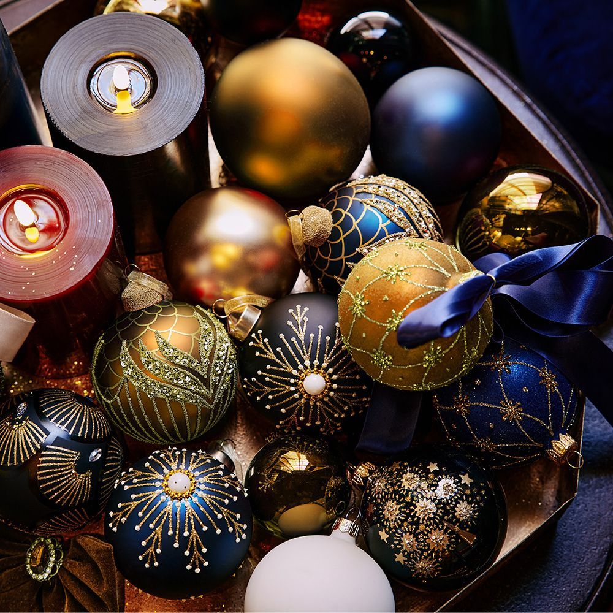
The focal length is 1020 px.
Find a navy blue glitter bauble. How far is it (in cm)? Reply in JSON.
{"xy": [178, 523], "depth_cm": 53.8}
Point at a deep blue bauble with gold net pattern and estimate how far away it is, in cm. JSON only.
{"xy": [510, 408], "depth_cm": 56.7}
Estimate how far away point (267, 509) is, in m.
0.572
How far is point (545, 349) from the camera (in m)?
0.586
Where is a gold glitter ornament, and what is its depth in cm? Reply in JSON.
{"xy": [396, 298], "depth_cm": 53.2}
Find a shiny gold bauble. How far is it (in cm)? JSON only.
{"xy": [290, 119], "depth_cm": 59.7}
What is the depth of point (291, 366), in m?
0.574
